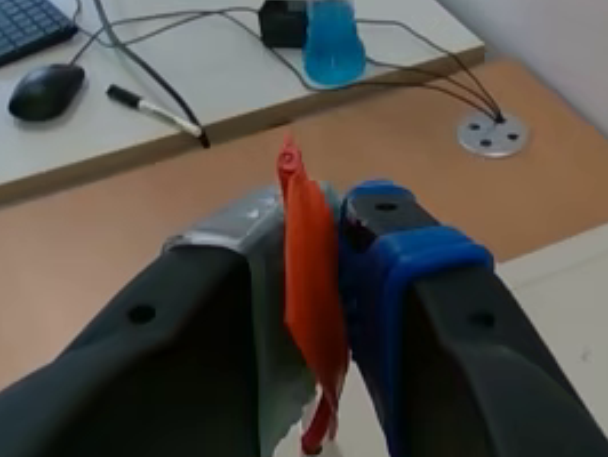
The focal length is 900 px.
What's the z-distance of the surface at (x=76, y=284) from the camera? Close to 812 millimeters.
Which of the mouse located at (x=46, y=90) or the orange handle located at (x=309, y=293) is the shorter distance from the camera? The orange handle is closest.
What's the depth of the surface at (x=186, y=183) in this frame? Close to 893 millimeters.
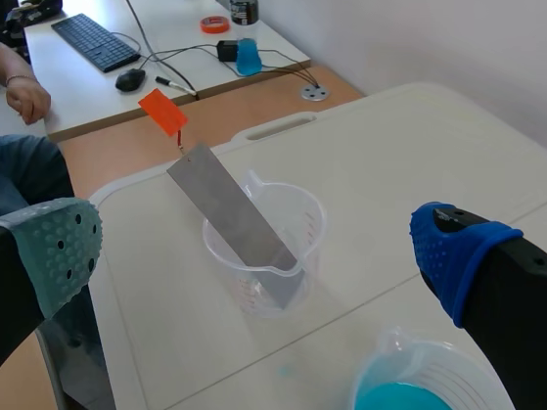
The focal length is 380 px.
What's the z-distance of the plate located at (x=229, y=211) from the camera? Close to 315 millimeters.
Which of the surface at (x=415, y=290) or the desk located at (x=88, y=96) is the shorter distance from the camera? The surface at (x=415, y=290) is closest.
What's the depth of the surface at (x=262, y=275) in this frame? Close to 269 millimeters.
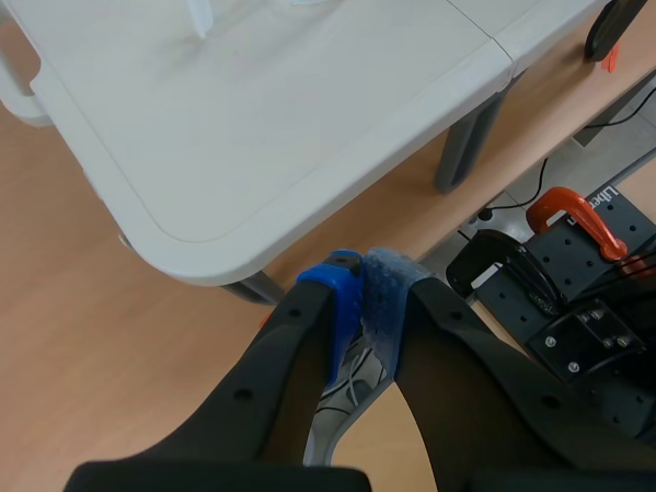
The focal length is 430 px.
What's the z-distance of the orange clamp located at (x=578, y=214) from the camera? Close to 442 millimeters.
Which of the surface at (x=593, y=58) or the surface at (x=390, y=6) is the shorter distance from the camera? The surface at (x=390, y=6) is closest.
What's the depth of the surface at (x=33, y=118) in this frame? Close to 330 millimeters.
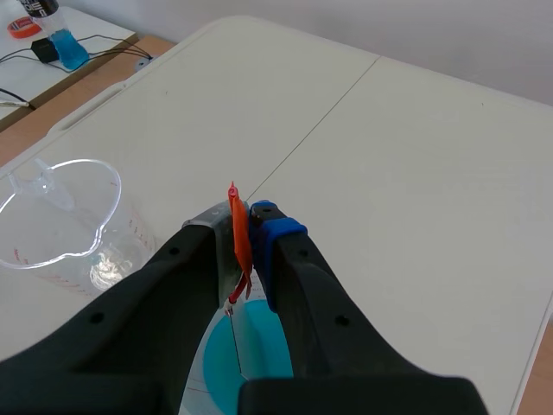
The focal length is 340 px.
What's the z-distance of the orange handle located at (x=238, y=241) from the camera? Close to 111 millimeters.
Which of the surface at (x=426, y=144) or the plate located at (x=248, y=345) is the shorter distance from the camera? The plate located at (x=248, y=345) is closest.
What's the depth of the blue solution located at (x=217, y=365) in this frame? Close to 229 millimeters.
